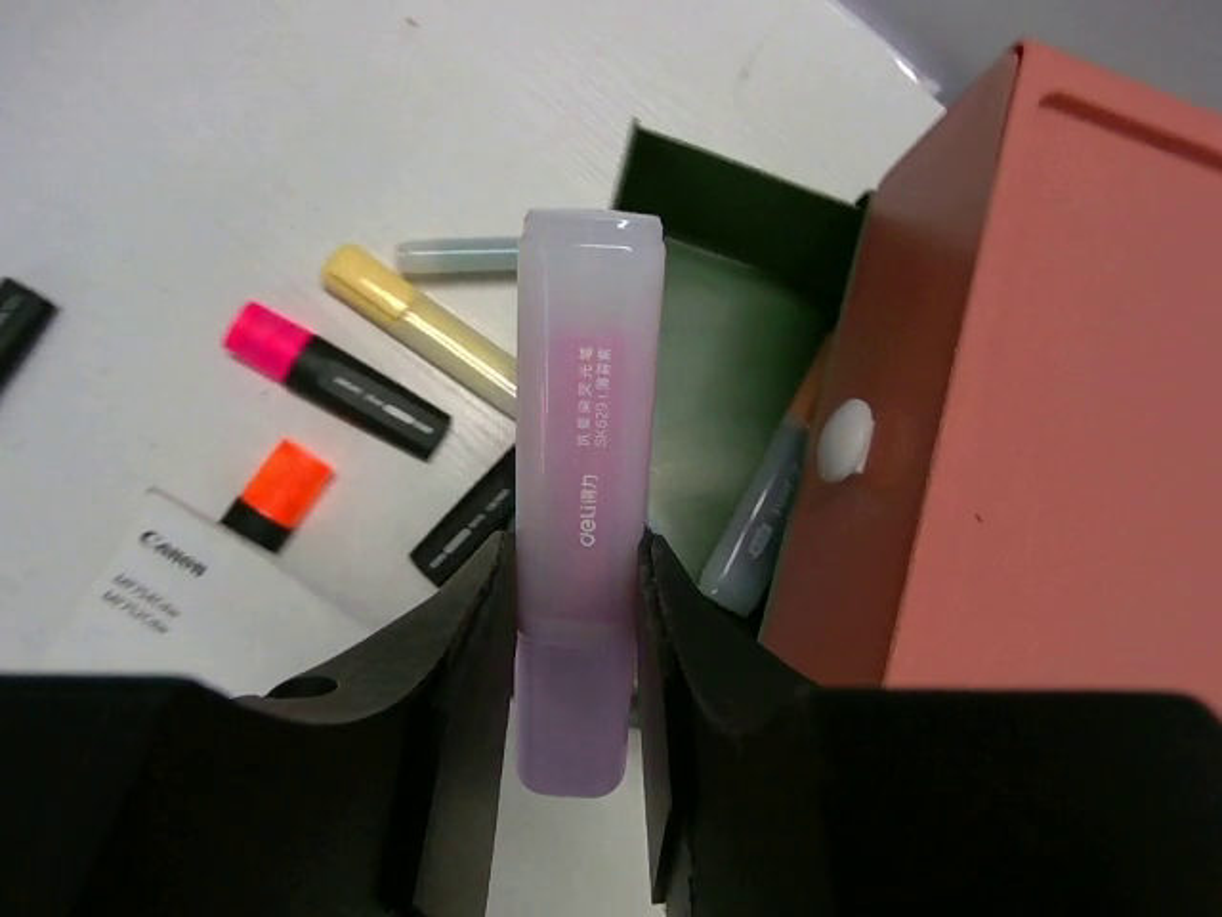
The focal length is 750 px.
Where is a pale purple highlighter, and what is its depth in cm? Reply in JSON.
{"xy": [589, 383], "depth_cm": 12.6}
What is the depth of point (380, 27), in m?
0.37
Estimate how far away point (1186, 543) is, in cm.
15.6
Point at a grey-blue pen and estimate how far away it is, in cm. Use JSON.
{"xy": [760, 526], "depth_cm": 27.4}
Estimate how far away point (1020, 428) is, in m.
0.15
